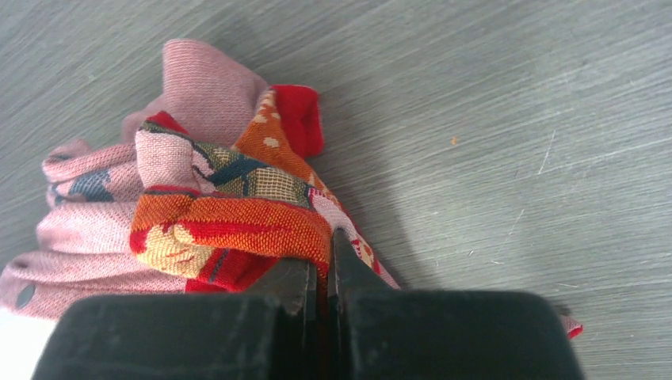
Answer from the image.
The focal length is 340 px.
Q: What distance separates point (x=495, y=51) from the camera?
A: 0.191 m
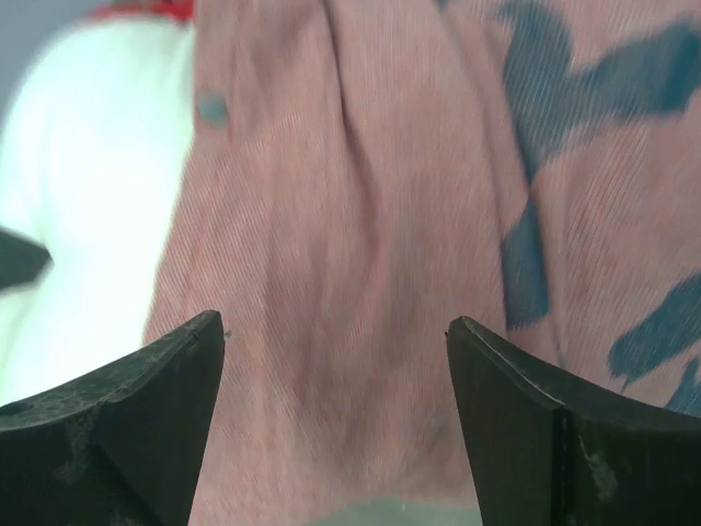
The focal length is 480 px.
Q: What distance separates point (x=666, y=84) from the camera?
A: 0.185 m
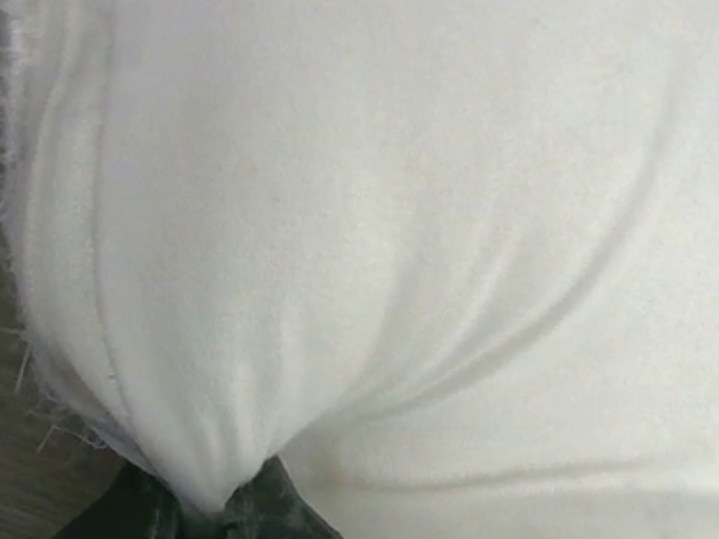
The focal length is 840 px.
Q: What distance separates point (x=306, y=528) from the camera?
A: 0.092 m
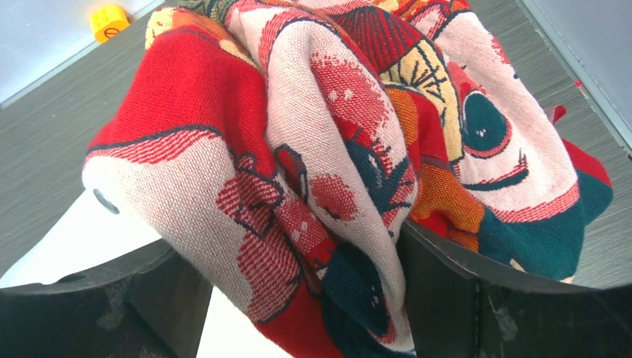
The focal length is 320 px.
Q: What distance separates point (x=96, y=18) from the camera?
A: 0.521 m
